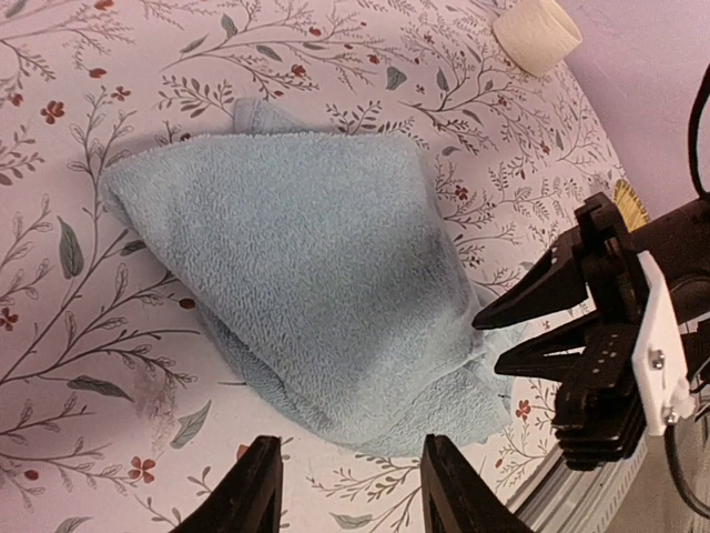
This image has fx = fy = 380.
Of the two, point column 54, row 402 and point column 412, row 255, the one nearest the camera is point column 54, row 402.
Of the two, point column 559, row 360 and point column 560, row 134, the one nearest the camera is point column 559, row 360.
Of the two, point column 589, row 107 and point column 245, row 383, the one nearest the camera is point column 245, row 383.
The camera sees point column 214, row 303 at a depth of 17 cm.
